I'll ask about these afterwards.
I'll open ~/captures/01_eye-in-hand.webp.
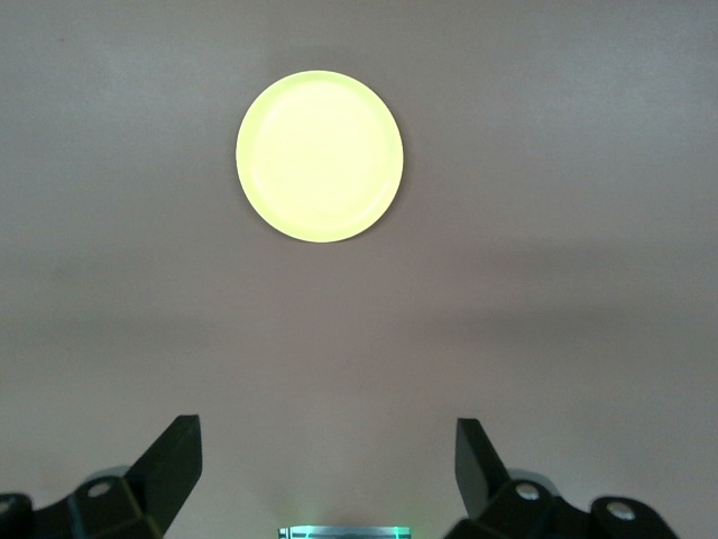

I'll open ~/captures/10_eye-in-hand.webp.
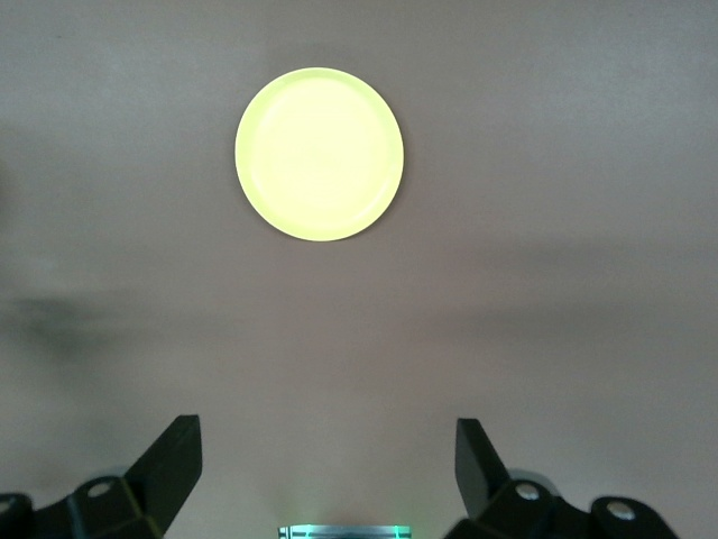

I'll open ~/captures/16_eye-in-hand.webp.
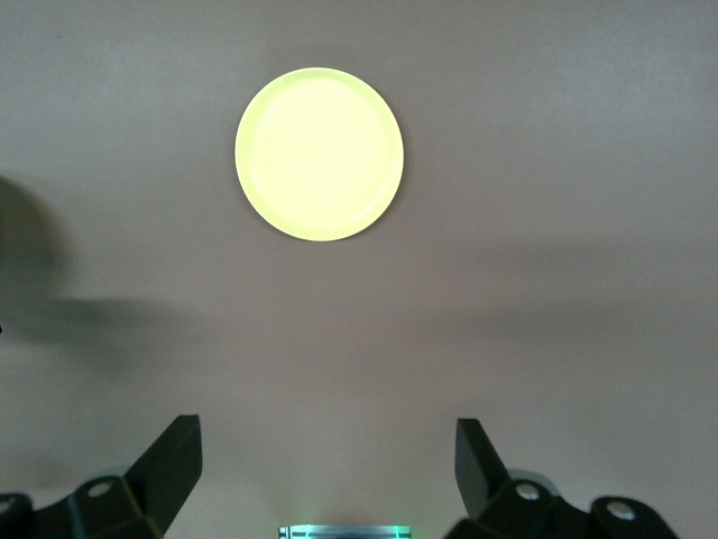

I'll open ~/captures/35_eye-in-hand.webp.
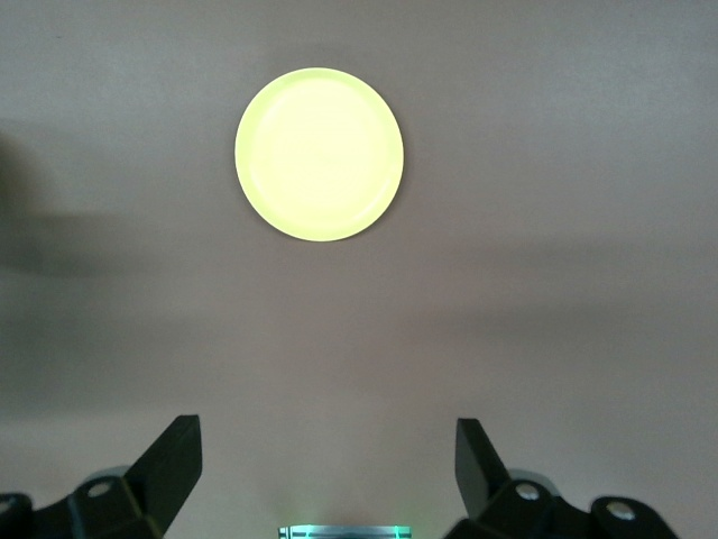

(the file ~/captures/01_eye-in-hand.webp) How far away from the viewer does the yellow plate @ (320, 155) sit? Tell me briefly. 49.4 centimeters, roughly.
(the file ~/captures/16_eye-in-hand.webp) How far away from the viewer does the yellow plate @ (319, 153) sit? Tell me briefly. About 48.9 centimeters.
